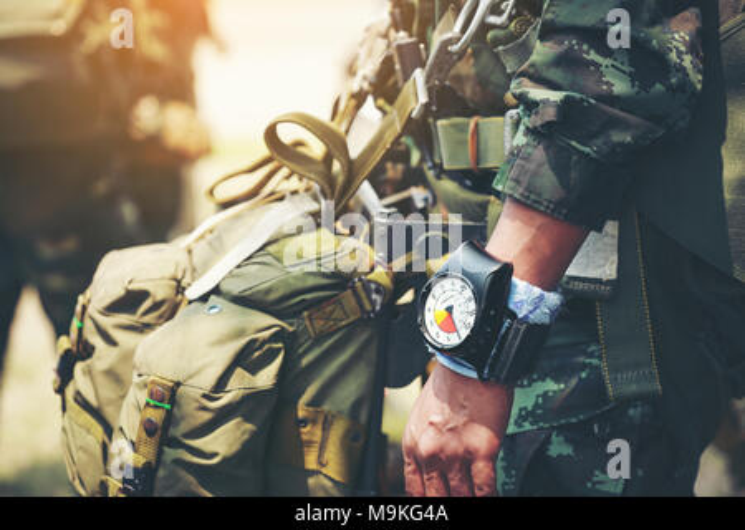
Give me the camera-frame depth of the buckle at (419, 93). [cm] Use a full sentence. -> Seen from the camera, the buckle at (419, 93) lies at a depth of 87.7 cm.
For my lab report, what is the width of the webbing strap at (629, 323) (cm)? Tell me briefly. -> Edge to edge, the webbing strap at (629, 323) spans 5.1 cm.
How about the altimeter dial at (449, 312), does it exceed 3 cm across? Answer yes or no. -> yes
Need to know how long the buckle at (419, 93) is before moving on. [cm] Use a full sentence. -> The true length of the buckle at (419, 93), not its pixel size, is 5.1 cm.
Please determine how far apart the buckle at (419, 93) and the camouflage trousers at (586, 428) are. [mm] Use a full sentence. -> The Euclidean distance from the buckle at (419, 93) to the camouflage trousers at (586, 428) measures 379 mm.
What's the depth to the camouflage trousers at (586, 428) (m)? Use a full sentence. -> The distance from the camera to the camouflage trousers at (586, 428) is 0.847 m.
